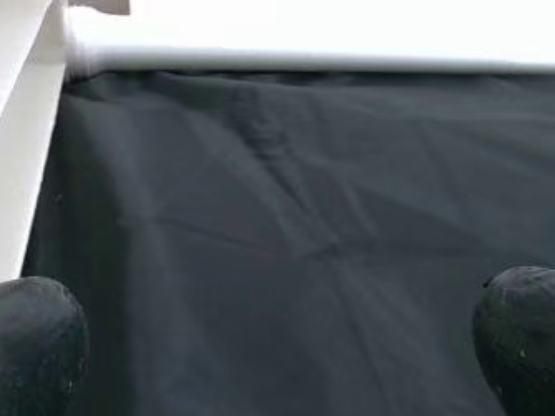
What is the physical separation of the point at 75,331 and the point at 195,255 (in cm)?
22.0

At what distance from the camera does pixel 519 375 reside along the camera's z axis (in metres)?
0.090

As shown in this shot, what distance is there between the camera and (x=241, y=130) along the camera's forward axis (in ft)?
1.391

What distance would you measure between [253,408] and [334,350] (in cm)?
4.4

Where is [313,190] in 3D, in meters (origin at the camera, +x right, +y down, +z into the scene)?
(0.019, -0.009, 0.372)

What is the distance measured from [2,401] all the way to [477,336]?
0.223 ft

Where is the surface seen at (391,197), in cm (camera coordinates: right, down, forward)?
(6.0, -0.5, 36.7)

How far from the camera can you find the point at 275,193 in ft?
1.195

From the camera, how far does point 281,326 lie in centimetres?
27.6

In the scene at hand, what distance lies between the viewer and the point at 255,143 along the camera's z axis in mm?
411

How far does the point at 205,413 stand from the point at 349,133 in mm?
242

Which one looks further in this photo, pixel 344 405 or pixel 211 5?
pixel 211 5

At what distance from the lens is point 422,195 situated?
371mm

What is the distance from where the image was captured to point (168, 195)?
350mm

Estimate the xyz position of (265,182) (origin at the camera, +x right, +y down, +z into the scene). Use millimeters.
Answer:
(-7, -14, 373)

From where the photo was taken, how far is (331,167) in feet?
1.292

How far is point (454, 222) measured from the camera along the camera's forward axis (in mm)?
348

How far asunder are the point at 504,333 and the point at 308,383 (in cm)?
16.1

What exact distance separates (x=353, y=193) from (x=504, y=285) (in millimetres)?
273
